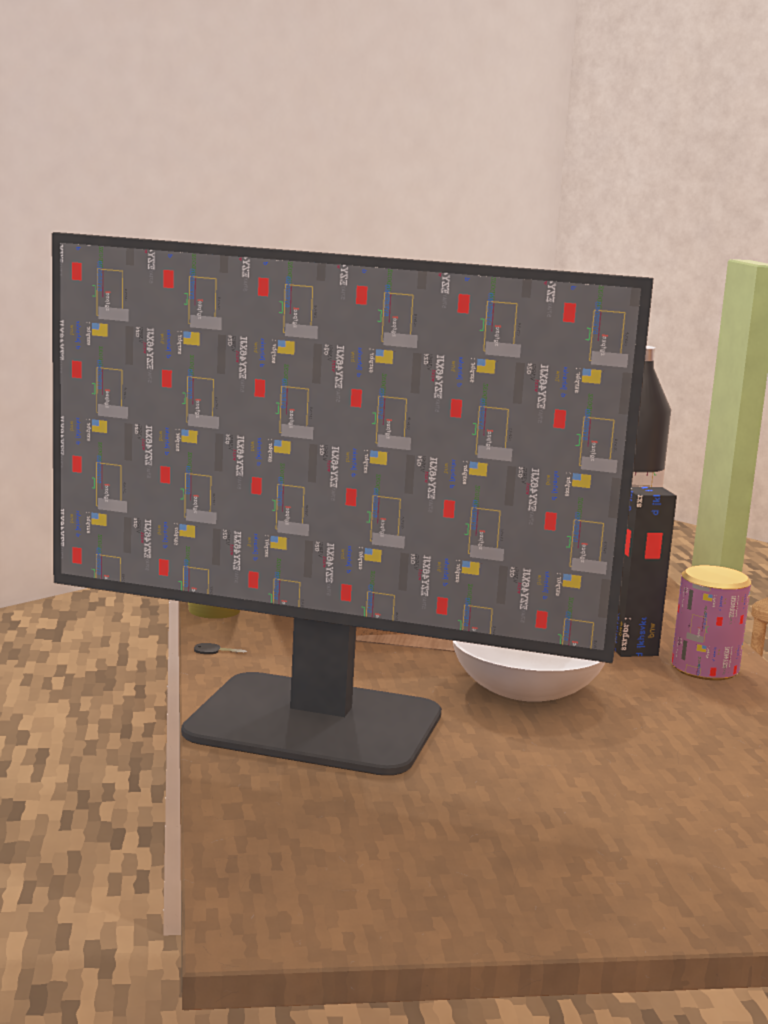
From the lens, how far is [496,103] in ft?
17.043

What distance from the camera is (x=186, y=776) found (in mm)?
1174

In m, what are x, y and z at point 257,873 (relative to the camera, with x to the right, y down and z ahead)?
(-0.095, 0.273, 1.023)

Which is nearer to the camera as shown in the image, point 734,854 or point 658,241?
point 734,854

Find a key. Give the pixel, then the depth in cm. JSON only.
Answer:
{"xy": [214, 649], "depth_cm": 146.8}

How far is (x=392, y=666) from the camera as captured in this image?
145.7 centimetres

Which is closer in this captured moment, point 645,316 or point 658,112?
point 645,316

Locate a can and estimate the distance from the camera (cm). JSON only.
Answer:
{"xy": [710, 622], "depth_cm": 145.1}

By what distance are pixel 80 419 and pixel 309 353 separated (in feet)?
0.782

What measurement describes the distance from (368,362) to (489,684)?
0.367 m

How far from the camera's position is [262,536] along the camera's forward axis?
1.260 metres

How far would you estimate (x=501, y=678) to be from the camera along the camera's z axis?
4.404 feet

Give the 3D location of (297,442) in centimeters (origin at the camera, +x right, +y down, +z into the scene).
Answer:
(-7.8, -6.3, 123.0)

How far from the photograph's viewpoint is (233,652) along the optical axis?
146.7 cm

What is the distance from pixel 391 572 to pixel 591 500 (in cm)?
19.5

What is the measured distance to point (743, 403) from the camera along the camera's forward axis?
113.62 inches

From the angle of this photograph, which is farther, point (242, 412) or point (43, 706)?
point (43, 706)

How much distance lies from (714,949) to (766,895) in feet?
0.320

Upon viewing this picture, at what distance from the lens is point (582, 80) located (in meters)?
5.470
